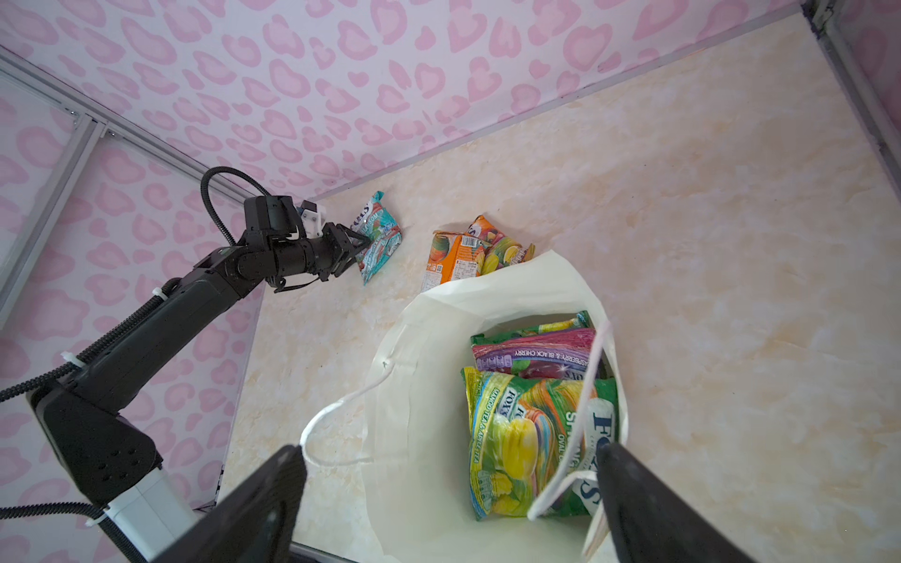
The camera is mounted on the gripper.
How far must the arm move sideways so the gripper is aligned with the orange pouch, in m?
=> right by 0.004
Quick check: fingertips to the orange pouch, along the approach axis, how far, in m? Leave out the unit.
=> 0.431
Forward gap along the gripper's axis between gripper tips and the paper bag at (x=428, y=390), in m? Leave out the unit.
=> 0.184
